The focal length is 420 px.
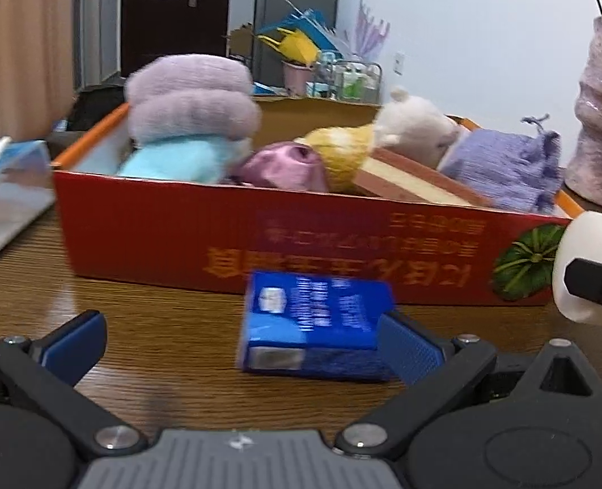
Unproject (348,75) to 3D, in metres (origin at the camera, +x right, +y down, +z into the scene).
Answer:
(0.219, -0.723, 1.730)

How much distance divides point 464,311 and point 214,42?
4.55 m

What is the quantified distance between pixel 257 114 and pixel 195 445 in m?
0.23

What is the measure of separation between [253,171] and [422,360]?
0.556 ft

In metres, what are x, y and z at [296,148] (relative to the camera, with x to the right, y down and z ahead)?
(-0.002, -0.059, 0.256)

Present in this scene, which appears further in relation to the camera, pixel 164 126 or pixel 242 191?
pixel 164 126

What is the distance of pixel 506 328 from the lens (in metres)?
0.24

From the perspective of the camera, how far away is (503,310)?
0.848ft

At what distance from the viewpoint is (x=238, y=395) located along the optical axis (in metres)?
0.18

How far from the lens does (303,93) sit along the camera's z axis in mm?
2429

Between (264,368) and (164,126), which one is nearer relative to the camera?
(264,368)

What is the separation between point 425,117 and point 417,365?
0.723 ft

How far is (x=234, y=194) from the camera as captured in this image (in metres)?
0.20

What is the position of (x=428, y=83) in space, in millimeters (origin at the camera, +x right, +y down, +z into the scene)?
(483, -576, 1434)

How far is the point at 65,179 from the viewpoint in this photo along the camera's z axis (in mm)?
196

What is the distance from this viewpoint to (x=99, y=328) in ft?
0.41

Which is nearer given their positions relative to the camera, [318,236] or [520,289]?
[318,236]

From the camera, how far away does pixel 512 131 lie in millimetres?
976

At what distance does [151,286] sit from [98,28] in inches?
154.76

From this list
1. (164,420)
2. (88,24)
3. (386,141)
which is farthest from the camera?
(88,24)

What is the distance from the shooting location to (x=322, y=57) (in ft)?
6.79

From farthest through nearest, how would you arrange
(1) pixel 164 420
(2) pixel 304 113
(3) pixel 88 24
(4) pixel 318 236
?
1. (3) pixel 88 24
2. (2) pixel 304 113
3. (4) pixel 318 236
4. (1) pixel 164 420

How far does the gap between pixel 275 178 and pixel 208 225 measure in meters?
0.05
